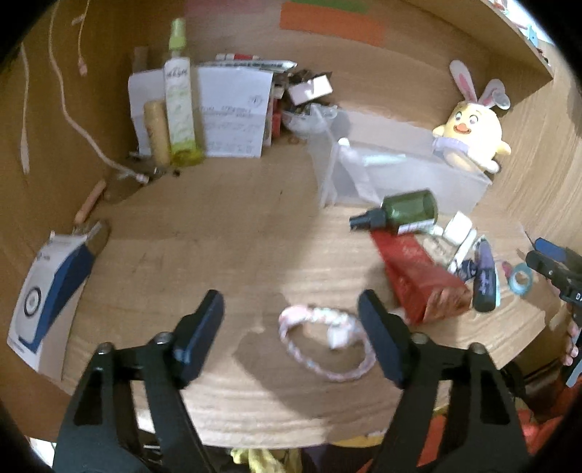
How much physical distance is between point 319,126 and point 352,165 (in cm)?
7.6

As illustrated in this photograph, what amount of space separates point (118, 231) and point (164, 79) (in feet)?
0.636

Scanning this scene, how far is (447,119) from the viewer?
412mm

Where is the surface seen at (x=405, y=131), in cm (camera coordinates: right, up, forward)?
(20.1, 18.3, 32.4)

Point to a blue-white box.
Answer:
(47, 298)

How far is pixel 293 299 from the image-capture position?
0.169m

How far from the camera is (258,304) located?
16.3cm

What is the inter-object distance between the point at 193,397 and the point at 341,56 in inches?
20.86

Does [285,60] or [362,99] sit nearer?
[285,60]

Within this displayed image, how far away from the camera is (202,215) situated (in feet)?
0.735

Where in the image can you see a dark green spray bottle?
(404, 209)

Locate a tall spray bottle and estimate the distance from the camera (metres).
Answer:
(178,95), 0.215 metres

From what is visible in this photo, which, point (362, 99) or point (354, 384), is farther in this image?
point (362, 99)

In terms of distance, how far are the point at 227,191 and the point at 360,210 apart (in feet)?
0.523

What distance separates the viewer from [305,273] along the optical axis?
18.7 cm

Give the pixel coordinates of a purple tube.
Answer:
(486,276)

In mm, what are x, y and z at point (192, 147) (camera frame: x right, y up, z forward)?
(-138, 124, 276)

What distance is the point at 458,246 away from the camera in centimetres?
22.2

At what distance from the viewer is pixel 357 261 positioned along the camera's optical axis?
0.656 feet

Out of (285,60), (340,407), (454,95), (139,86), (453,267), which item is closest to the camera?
(340,407)

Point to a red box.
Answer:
(422, 280)

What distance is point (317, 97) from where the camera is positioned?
33.0cm
